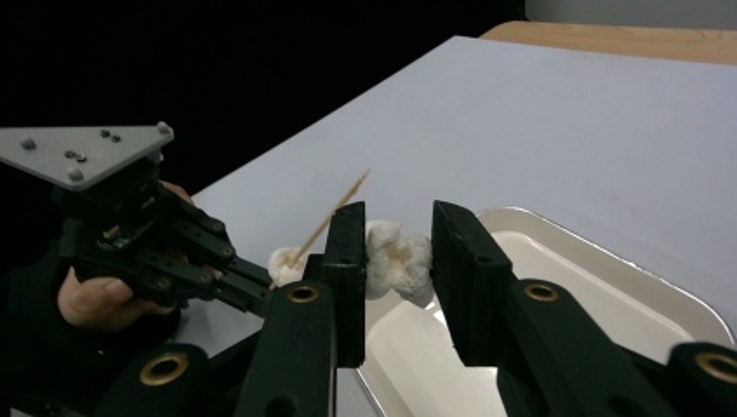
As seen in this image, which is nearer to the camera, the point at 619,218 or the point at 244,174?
the point at 619,218

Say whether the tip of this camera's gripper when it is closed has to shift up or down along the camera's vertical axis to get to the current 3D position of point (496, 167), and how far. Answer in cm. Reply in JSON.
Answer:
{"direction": "up", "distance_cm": 4.1}

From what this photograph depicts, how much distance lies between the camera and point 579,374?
0.049 m

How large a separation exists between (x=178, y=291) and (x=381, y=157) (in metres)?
0.246

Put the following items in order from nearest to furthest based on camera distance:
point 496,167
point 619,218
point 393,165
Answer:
point 619,218 → point 496,167 → point 393,165

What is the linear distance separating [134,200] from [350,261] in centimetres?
19.3

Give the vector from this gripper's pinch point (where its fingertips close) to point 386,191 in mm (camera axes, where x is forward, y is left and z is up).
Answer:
(246, -9, 22)

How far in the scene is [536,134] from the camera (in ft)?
1.106

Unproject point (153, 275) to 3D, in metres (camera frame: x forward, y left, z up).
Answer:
(0.222, 0.126, -0.040)

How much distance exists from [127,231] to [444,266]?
0.207 m

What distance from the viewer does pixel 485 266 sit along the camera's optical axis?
0.232ft

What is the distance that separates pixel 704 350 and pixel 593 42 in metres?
0.492

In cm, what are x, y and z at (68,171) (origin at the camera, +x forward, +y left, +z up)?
(18.2, 14.5, 1.8)

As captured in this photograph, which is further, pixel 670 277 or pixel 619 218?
pixel 619 218

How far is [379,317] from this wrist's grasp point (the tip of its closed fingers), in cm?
15.5

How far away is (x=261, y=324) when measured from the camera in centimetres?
29.1

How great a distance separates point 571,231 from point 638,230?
4.6 centimetres

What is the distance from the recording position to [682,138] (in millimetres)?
272

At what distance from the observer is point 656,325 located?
187 mm

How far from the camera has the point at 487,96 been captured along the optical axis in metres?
0.418

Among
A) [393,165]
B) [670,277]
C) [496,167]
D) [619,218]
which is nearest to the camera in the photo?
[670,277]

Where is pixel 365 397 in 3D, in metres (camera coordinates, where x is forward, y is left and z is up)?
(0.218, 0.001, -0.110)

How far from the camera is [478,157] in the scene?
1.129 feet

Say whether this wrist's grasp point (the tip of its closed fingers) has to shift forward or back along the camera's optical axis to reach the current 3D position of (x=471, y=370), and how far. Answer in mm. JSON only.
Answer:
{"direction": "forward", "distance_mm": 92}

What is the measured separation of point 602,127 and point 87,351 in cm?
42.7

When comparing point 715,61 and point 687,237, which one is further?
point 715,61

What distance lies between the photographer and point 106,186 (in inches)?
7.87
